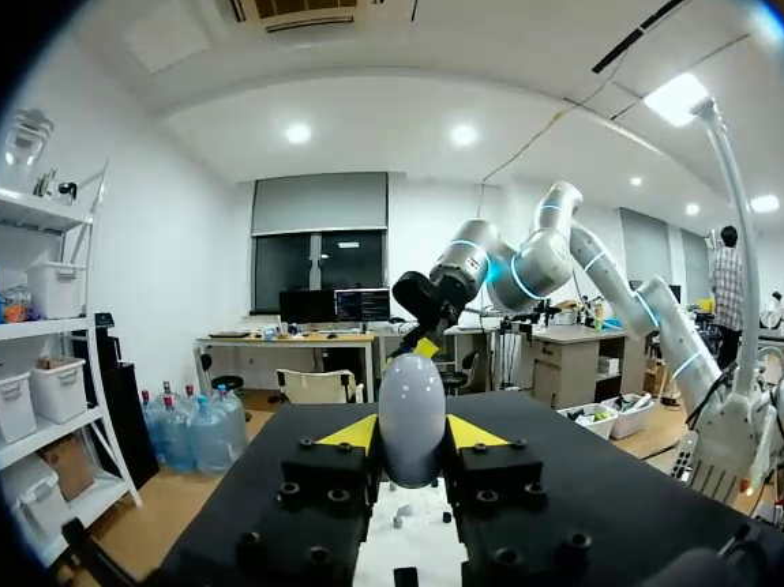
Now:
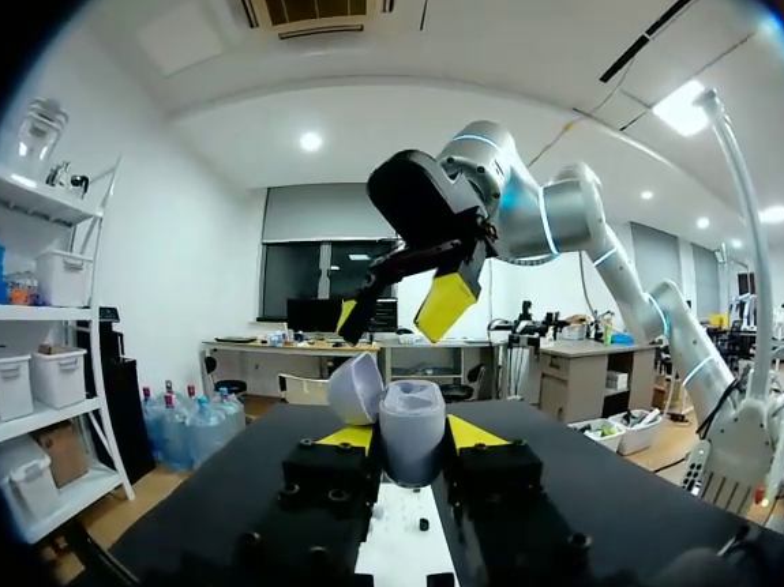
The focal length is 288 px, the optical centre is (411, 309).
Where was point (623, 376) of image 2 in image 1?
[615, 361]
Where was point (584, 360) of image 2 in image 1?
[576, 346]
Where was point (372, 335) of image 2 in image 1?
[366, 325]
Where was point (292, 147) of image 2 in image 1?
[280, 140]
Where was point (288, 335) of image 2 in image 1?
[282, 328]
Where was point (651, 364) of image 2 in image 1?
[641, 349]
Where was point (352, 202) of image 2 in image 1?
[340, 191]
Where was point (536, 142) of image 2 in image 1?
[526, 131]
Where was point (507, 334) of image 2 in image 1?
[499, 320]
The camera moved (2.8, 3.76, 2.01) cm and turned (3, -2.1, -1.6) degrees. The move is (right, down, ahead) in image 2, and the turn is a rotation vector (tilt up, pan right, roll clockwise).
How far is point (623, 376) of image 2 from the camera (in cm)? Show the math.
In image 1: (615, 361)
Lens distortion: too large to triangulate
Depth by eye: about 171.2 cm
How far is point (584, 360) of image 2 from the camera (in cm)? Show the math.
In image 1: (576, 346)
Lens distortion: too large to triangulate
Depth by eye: about 165.0 cm
